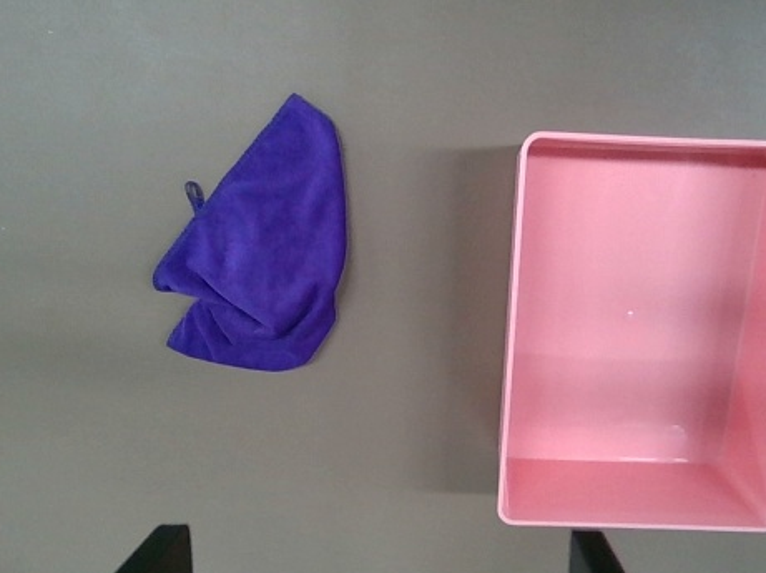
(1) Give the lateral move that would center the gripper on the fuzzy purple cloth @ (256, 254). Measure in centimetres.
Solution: 14 centimetres to the left
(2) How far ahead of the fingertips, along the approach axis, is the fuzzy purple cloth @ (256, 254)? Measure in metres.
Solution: 0.42 metres
